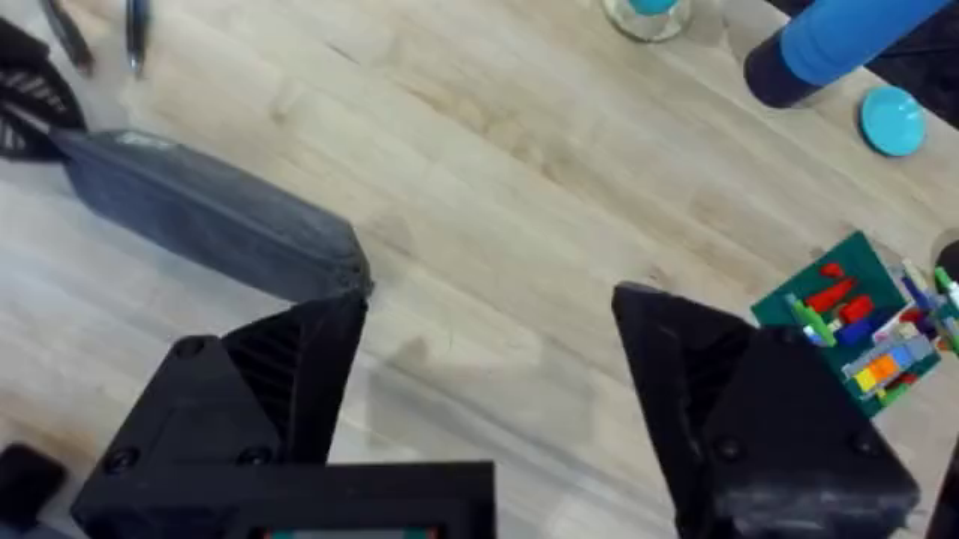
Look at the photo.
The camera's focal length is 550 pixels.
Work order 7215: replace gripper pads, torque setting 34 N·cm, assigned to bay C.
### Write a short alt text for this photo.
A black gripper reaches over a wooden table with a dark grey case, a blue bottle and a tray of colorful markers and blocks around the edges.

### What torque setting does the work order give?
The work order gives a torque setting of 34 N·cm.

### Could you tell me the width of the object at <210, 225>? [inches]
3.2 inches

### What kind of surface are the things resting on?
A light wooden tabletop

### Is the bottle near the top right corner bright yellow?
No, the bottle near the top right corner is blue with a dark end.

